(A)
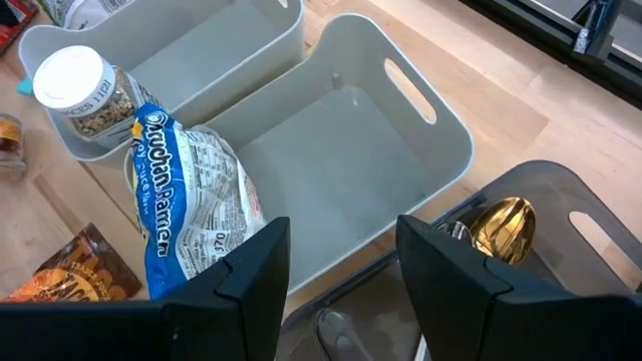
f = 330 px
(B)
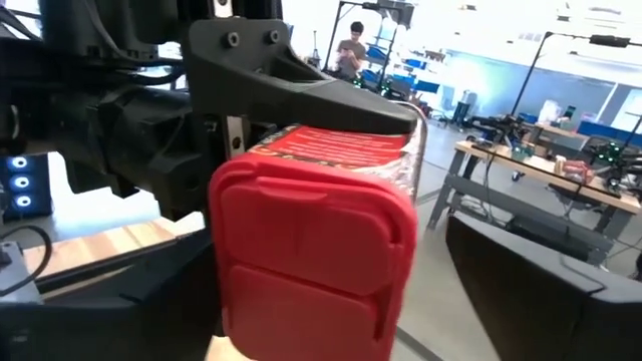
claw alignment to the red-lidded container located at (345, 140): 3 millimeters left and 32 millimeters up
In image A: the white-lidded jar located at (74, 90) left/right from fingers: 156 millimeters left
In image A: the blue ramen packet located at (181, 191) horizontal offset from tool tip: 81 millimeters left
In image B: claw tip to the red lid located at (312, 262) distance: 36 millimeters
